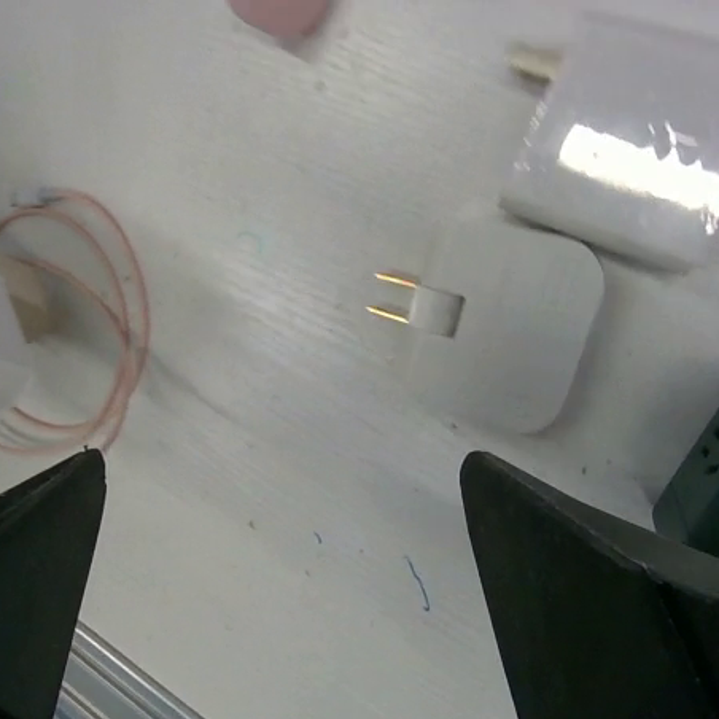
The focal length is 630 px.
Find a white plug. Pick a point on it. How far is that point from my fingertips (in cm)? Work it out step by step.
Where the fingertips would meet: at (282, 467), depth ~ 14.9 cm
White plug: at (495, 322), depth ~ 21.2 cm
Ahead = object depth - fingertip depth = 21.2 - 14.9 = 6.3 cm
Right of the fingertips ~ 7.2 cm
Down from the fingertips ~ -4.2 cm
Distance = sqrt(ahead**2 + right**2 + down**2) = sqrt(6.3**2 + 7.2**2 + (-4.2)**2) = 10.4 cm
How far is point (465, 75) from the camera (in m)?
0.204
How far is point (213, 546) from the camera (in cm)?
28.7
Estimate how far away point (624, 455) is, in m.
0.206
